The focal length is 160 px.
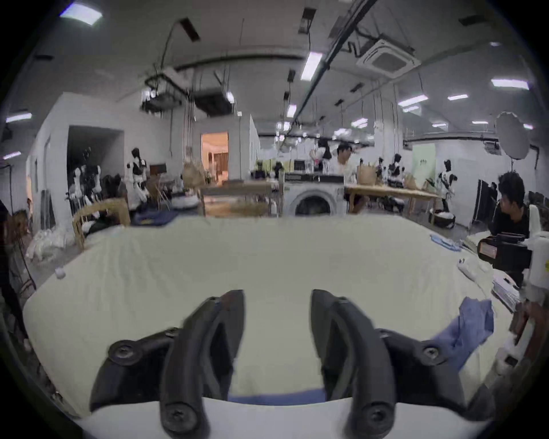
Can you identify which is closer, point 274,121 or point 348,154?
point 348,154

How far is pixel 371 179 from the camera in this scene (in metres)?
1.710

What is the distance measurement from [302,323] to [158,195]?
15.554 ft

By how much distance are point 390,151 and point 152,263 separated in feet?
24.000

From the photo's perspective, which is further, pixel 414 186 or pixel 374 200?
pixel 374 200

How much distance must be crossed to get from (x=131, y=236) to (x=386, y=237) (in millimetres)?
1279

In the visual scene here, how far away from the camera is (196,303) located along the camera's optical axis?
316mm

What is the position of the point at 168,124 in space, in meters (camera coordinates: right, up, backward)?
(-3.933, 3.535, -4.523)

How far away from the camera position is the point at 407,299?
29.6 cm

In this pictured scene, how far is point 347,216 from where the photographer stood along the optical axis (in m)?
1.065

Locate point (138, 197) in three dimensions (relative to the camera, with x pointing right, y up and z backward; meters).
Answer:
(-2.964, 0.496, -2.728)

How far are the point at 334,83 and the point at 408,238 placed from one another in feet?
25.882

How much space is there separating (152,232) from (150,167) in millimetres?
4760

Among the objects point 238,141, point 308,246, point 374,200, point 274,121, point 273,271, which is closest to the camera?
point 273,271

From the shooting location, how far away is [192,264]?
1.526ft

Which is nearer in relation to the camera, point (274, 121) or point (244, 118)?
point (244, 118)

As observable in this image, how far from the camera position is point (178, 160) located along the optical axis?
16.308 feet

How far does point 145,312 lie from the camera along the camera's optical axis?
0.250m

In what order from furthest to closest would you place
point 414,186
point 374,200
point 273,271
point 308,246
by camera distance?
point 374,200 > point 414,186 > point 308,246 > point 273,271

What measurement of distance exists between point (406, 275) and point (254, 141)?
285.88 inches

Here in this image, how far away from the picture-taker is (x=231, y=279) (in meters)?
0.417

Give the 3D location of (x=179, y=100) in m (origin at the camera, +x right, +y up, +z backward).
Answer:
(-3.335, 4.182, -4.046)

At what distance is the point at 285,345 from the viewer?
9.12 inches
